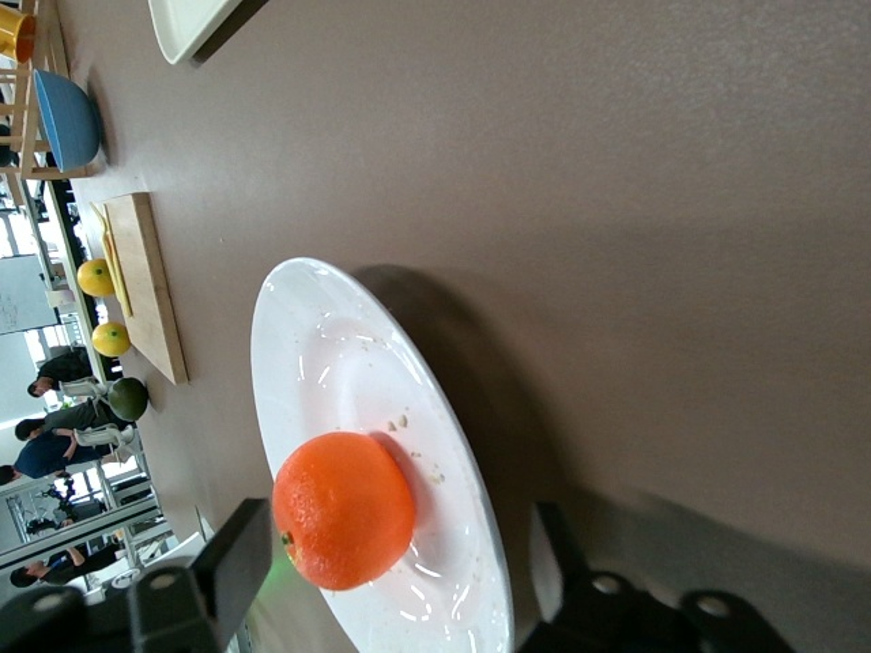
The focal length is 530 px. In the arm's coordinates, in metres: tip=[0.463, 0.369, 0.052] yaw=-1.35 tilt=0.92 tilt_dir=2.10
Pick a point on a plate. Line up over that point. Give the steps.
Plate: at (320, 354)
Spot straight below the gripper: (531, 451)
Error right in the image ≈ -0.139 m
Error up in the image ≈ -0.001 m
Image right, in the arm's axes = (cos(yaw), sin(yaw)) = (cos(-1.35), sin(-1.35)) = (0.219, -0.976)
Image up, in the arm's axes = (-sin(yaw), cos(yaw)) = (0.976, 0.219)
Move = error right × image right + error up × image up = -0.139 × (0.219, -0.976) + (-0.001) × (0.976, 0.219) = (-0.031, 0.135) m
New position = tip + move = (0.463, 0.369) + (-0.031, 0.135) = (0.432, 0.504) m
Distance to move = √((-0.031)² + 0.135²) = 0.139 m
Lined up to begin with (within 0.02 m)? 0.139 ≥ 0.02, so no
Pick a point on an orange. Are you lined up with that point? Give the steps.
Orange: at (344, 508)
Spot straight below the gripper: (531, 451)
Error right in the image ≈ -0.066 m
Error up in the image ≈ -0.044 m
Image right, in the arm's axes = (cos(yaw), sin(yaw)) = (cos(-1.35), sin(-1.35)) = (0.219, -0.976)
Image up, in the arm's axes = (-sin(yaw), cos(yaw)) = (0.976, 0.219)
Move = error right × image right + error up × image up = -0.066 × (0.219, -0.976) + (-0.044) × (0.976, 0.219) = (-0.057, 0.055) m
New position = tip + move = (0.463, 0.369) + (-0.057, 0.055) = (0.406, 0.424) m
Distance to move = √((-0.057)² + 0.055²) = 0.079 m
Lined up (within 0.02 m)? 0.079 ≥ 0.02, so no
